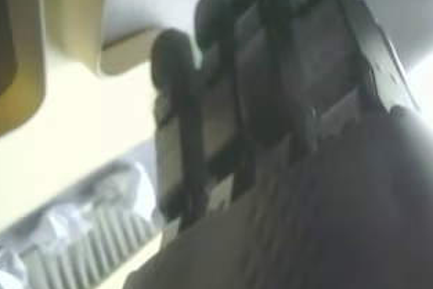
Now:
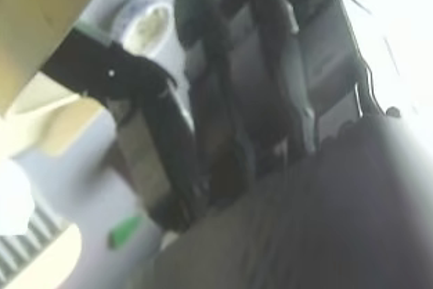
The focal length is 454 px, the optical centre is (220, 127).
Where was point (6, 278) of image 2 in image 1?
[114, 269]
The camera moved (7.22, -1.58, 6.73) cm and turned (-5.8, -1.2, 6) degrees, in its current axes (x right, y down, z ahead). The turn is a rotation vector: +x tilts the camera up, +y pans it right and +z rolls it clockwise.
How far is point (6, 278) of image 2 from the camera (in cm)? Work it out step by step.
In image 1: (114, 269)
Lens distortion: small
Corrected for the turn = (114, 269) rotated by (5.8, 1.2, -6) degrees = (139, 229)
Disparity in x = 139 - 6 = 133 px
Pixels from centre = 139 - 220 = -81 px
Depth = (focal length * move right - pixels from centre * move ahead) / disparity = (454 * 7.22 - (-81) * 6.73) / 133 = (3277.88 - (-545.13)) / 133 = 3823.01 / 133 = 28.7 cm
